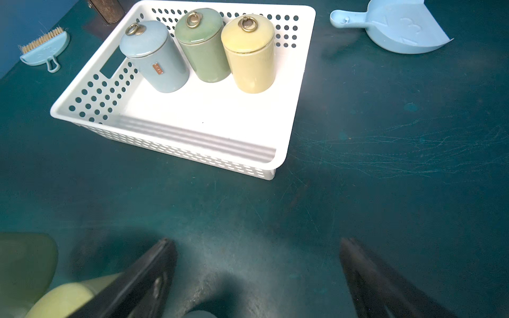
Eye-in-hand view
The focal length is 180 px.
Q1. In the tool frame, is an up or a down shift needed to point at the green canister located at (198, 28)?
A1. Up.

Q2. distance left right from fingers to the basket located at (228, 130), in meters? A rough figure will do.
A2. Left 0.05 m.

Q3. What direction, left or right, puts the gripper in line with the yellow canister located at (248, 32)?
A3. Left.

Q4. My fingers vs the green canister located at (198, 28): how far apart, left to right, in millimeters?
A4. Left 90 mm.

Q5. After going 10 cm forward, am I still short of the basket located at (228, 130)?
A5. Yep.

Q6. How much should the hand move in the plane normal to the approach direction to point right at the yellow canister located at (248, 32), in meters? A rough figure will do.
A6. Left 0.01 m, up 0.12 m.

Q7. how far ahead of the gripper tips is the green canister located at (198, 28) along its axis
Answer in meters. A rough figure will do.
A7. Approx. 0.27 m.

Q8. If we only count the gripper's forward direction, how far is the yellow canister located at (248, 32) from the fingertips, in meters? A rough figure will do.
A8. Approx. 0.24 m.

